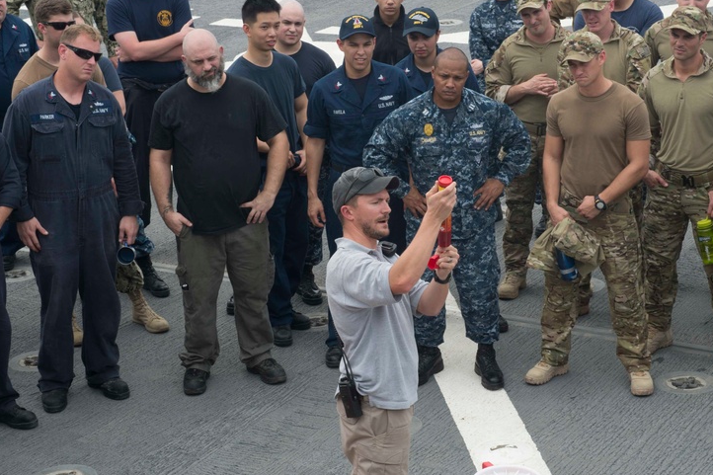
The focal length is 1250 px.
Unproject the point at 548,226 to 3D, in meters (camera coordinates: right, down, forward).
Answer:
(1.21, -0.07, 7.84)

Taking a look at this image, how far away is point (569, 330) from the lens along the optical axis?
25.4 ft

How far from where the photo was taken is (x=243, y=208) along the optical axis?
7815 mm

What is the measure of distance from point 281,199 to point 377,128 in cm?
116

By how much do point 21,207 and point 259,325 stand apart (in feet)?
5.45

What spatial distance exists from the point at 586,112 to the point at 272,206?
7.09 ft

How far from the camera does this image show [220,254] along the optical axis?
7888mm

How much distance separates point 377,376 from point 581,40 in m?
2.89

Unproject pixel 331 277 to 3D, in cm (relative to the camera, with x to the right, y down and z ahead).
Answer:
(-10, 16, 518)

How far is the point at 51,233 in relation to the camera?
7506 mm

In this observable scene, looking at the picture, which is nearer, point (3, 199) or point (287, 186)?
point (3, 199)

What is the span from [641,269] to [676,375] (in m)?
0.70

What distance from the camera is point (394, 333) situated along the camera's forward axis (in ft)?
17.1

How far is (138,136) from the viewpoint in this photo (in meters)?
9.75

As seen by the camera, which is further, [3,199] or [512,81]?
[512,81]

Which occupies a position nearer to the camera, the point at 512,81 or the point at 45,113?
the point at 45,113

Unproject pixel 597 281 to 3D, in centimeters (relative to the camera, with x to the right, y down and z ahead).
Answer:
(179, 33, 924)

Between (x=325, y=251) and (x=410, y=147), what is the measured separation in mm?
2622

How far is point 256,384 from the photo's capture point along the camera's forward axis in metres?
7.93

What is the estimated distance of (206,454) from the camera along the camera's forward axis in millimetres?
7012

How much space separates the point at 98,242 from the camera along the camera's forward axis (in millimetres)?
7629
